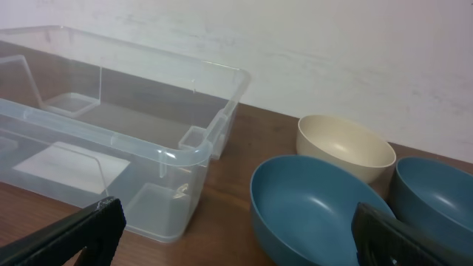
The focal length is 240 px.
The cream bowl at pixel 334,140 sits 17.6 in from the gripper's fingertips.
The blue bowl at pixel 307,194 sits 11.1 in from the gripper's fingertips.
